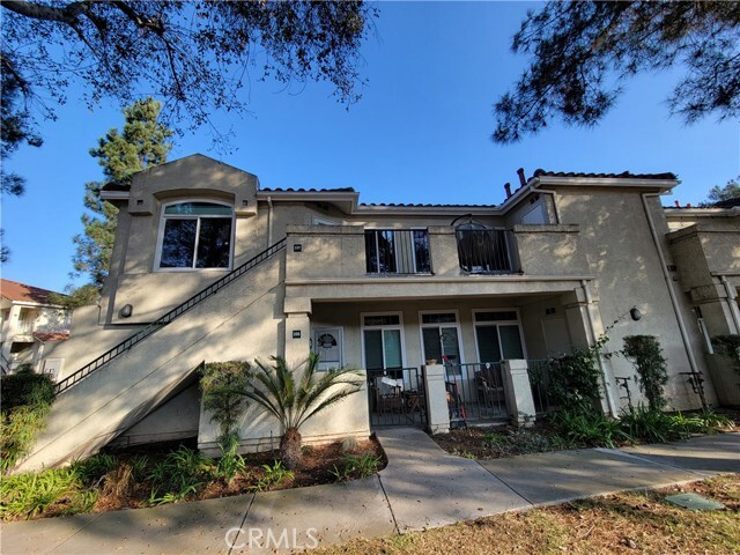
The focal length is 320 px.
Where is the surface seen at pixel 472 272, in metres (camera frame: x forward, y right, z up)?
(8.38, 2.72, 0.14)

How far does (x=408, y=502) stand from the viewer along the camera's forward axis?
13.6ft

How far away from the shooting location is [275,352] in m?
6.92

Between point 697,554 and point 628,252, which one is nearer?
point 697,554

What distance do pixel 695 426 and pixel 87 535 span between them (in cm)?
1078

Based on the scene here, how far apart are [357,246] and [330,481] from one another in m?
4.87

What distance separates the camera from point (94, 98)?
6.23 metres

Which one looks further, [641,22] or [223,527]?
[641,22]

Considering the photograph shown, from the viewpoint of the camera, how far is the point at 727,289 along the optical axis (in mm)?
8477

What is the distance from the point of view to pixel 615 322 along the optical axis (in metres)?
8.47

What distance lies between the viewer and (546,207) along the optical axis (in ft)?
30.4

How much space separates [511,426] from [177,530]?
6470mm

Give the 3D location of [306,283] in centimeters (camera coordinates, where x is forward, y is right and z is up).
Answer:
(727, -145, -15)

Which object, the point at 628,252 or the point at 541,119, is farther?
the point at 628,252

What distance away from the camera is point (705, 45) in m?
5.53

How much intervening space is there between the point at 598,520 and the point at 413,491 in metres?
2.16

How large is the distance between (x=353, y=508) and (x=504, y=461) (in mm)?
2824

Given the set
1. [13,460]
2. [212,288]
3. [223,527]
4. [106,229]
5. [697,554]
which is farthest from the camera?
[106,229]

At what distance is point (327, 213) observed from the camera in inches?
399

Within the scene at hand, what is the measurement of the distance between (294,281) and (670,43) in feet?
27.2

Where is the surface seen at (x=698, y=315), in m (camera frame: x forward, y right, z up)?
(8.98, 9.37, -1.07)

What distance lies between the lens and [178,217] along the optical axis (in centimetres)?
927

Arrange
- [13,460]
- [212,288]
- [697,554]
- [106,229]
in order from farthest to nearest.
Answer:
[106,229]
[212,288]
[13,460]
[697,554]
